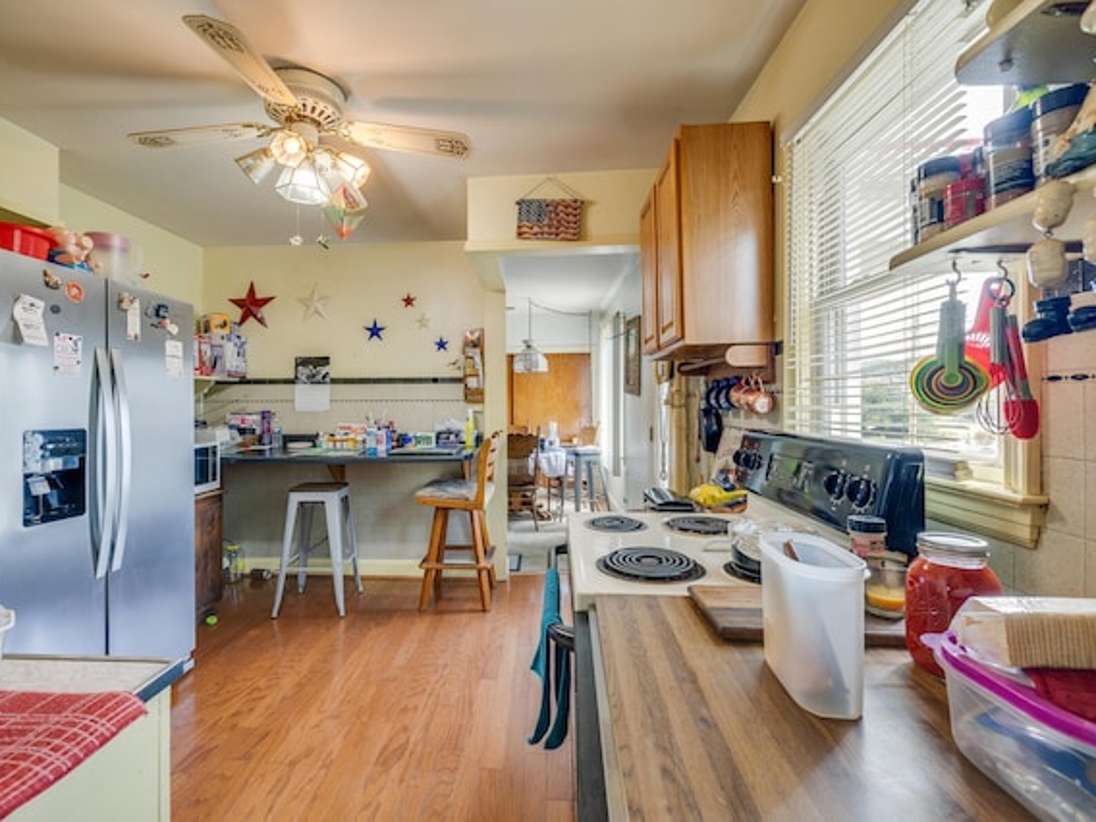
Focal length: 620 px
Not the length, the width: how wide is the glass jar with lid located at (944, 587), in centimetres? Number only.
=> 11.9
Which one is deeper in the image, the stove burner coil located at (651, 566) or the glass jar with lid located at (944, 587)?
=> stove burner coil
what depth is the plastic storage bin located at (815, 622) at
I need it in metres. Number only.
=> 0.733
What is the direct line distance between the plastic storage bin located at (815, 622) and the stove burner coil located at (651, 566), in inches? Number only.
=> 18.8
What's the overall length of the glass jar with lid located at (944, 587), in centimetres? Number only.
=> 17.6
